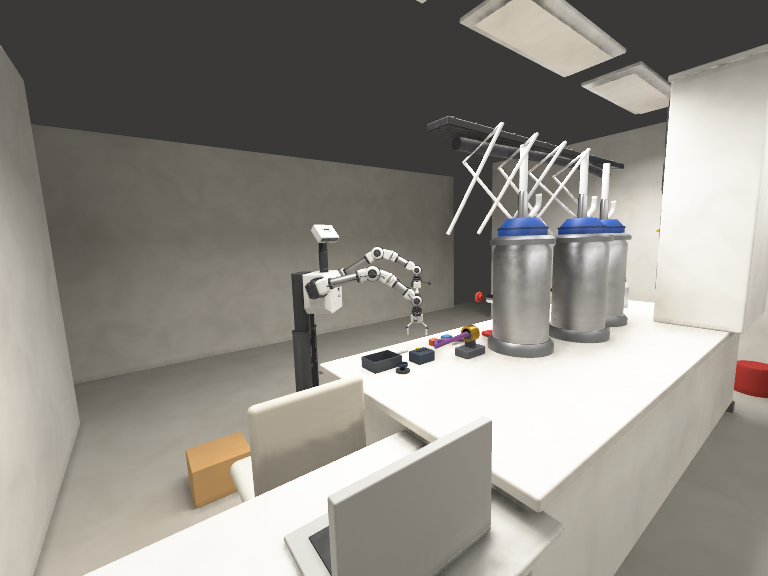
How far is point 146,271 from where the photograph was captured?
4.226 metres

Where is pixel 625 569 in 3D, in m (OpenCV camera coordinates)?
(1.106, 1.290, 1.549)

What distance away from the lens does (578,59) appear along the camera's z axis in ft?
8.172

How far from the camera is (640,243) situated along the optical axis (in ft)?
14.524

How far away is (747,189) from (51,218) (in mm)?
6097

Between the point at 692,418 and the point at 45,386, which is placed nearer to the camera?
the point at 692,418

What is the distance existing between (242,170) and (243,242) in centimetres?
100.9

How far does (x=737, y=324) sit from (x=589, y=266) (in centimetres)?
111.3

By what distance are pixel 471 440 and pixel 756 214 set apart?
2.587 meters

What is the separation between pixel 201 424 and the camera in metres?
2.934

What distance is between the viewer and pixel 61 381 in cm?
257.6

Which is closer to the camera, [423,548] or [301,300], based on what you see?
[423,548]

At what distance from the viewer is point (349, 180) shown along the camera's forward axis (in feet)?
19.017

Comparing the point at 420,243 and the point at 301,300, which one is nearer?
the point at 301,300

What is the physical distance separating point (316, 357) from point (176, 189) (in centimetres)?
335.7

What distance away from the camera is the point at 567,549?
3.693ft

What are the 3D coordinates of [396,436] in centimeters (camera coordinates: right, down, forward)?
(5.1, 60.1, 136.8)

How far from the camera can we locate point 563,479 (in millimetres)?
949

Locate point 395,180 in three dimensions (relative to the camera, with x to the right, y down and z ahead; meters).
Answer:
(0.217, -2.026, 6.373)

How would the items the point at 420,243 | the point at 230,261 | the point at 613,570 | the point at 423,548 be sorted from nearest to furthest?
the point at 423,548
the point at 613,570
the point at 230,261
the point at 420,243

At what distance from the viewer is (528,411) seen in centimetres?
131.6

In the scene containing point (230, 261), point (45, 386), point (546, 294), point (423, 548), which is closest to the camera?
point (423, 548)

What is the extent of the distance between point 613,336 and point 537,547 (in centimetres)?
182.2
